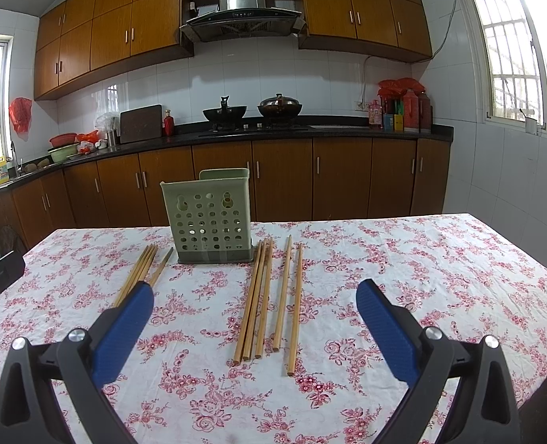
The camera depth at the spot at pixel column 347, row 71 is 1.77 meters.
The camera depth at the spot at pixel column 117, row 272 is 0.36 meters.
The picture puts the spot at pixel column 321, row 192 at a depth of 1.59 meters.
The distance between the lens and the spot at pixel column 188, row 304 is 0.30 meters.
